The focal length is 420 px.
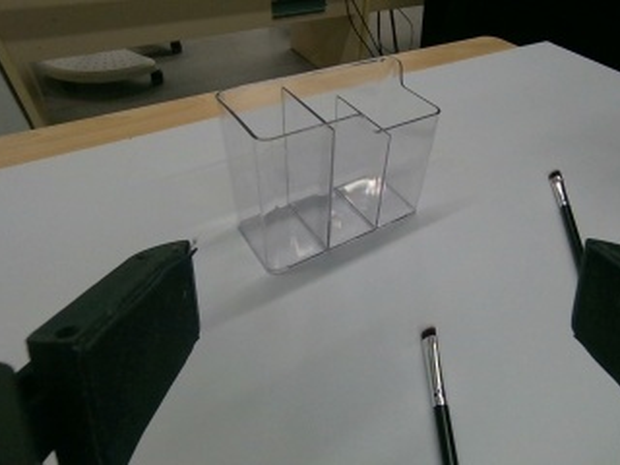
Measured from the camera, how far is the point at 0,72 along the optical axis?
3.854 feet

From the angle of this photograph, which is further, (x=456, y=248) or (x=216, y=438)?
(x=456, y=248)

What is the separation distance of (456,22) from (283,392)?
1.579 m

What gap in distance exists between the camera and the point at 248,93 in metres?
0.249

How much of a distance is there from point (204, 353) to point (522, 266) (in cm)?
21.4

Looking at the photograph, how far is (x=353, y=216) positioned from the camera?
0.281 metres

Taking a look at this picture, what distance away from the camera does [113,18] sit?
1.251 meters

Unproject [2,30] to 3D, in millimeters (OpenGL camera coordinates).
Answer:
(-795, 527, -1151)

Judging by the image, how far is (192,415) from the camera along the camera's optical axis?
21.2 centimetres

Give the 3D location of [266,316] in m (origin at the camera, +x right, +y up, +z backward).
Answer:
(-0.025, -0.050, -0.253)

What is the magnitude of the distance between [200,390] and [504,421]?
15.7cm

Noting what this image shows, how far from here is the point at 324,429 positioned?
20.6cm

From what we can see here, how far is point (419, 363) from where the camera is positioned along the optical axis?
0.230 metres

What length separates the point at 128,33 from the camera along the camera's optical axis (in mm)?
1297

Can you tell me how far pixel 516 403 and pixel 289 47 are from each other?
7.320ft

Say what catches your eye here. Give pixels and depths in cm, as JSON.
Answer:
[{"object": "organiser", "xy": [330, 161], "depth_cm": 23.7}]

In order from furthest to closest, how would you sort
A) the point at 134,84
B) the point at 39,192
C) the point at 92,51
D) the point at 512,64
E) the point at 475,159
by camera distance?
the point at 134,84, the point at 92,51, the point at 512,64, the point at 475,159, the point at 39,192

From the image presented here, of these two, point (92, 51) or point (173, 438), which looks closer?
point (173, 438)
